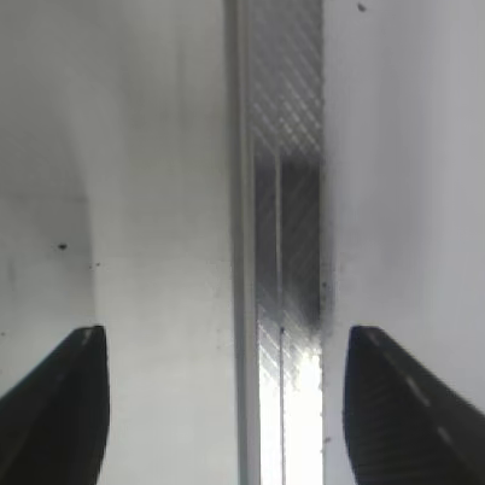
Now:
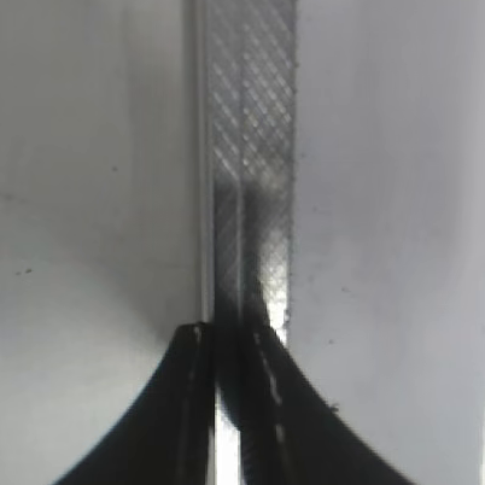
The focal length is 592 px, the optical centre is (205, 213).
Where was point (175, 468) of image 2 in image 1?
on the gripper
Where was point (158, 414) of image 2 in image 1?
on the gripper
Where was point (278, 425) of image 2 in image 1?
on the gripper
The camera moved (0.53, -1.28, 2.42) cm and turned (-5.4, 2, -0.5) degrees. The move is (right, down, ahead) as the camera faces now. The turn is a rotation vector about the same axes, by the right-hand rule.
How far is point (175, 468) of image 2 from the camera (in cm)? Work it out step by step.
In image 1: it moves with the camera, so can't triangulate
Depth ≈ 7.1 cm
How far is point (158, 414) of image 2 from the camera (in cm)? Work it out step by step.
In image 1: it moves with the camera, so can't triangulate
Depth ≈ 8.4 cm
